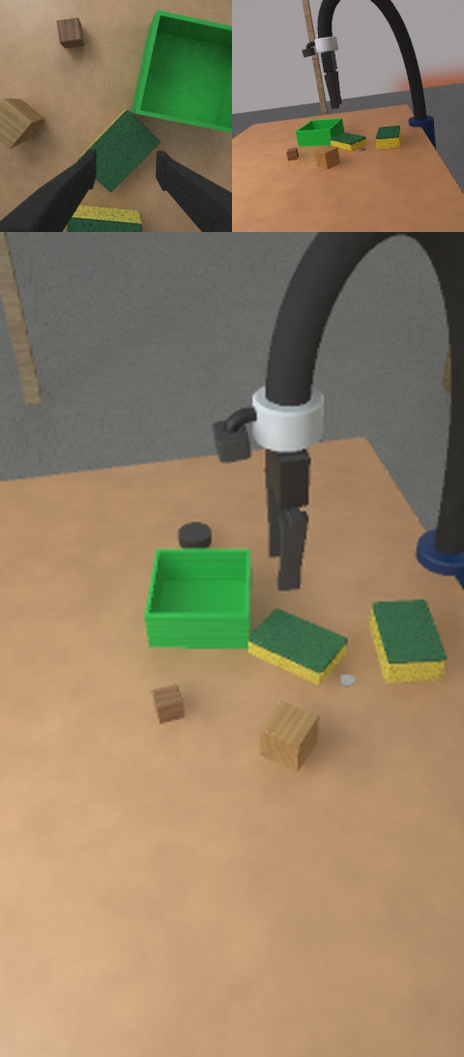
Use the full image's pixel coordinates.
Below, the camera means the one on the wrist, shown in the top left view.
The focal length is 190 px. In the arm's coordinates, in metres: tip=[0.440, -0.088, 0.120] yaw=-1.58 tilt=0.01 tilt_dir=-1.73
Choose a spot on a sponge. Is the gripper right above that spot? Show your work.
Sponge: at (121, 149)
Spot straight below the gripper: (121, 139)
Offset right in the image ≈ 0.000 m
Offset up in the image ≈ -0.015 m
Image right, in the arm's axes = (cos(yaw), sin(yaw)) = (cos(-1.58), sin(-1.58)) = (-0.009, -1.000)
Image up, in the arm's axes = (-sin(yaw), cos(yaw)) = (1.000, -0.009)
Move = offset right × image right + offset up × image up = 0.000 × (-0.009, -1.000) + (-0.015) × (1.000, -0.009) = (-0.015, 0.000) m
Goal = tip + move = (0.440, -0.088) + (-0.015, 0.000) = (0.425, -0.088) m
Length of the move = √((-0.015)² + 0.000²) = 0.015 m
Lined up (within 0.02 m)? 0.015 < 0.02, so yes
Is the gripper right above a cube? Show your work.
Cube: at (13, 122)
Spot straight below the gripper: (121, 139)
Offset right in the image ≈ -0.143 m
Offset up in the image ≈ 0.025 m
Image right, in the arm's axes = (cos(yaw), sin(yaw)) = (cos(-1.58), sin(-1.58)) = (-0.009, -1.000)
Image up, in the arm's axes = (-sin(yaw), cos(yaw)) = (1.000, -0.009)
Move = offset right × image right + offset up × image up = -0.143 × (-0.009, -1.000) + 0.025 × (1.000, -0.009) = (0.026, 0.143) m
Goal = tip + move = (0.440, -0.088) + (0.026, 0.143) = (0.466, 0.055) m
Length of the move = √(0.026² + 0.143²) = 0.145 m
Lined up (within 0.02 m)? 0.145 ≥ 0.02, so no
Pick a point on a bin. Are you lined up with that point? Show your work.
Bin: at (196, 71)
Spot straight below the gripper: (121, 139)
Offset right in the image ≈ 0.114 m
Offset up in the image ≈ 0.101 m
Image right, in the arm's axes = (cos(yaw), sin(yaw)) = (cos(-1.58), sin(-1.58)) = (-0.009, -1.000)
Image up, in the arm's axes = (-sin(yaw), cos(yaw)) = (1.000, -0.009)
Move = offset right × image right + offset up × image up = 0.114 × (-0.009, -1.000) + 0.101 × (1.000, -0.009) = (0.100, -0.115) m
Goal = tip + move = (0.440, -0.088) + (0.100, -0.115) = (0.540, -0.203) m
Length of the move = √(0.100² + (-0.115)²) = 0.152 m
Lined up (within 0.02 m)? 0.152 ≥ 0.02, so no
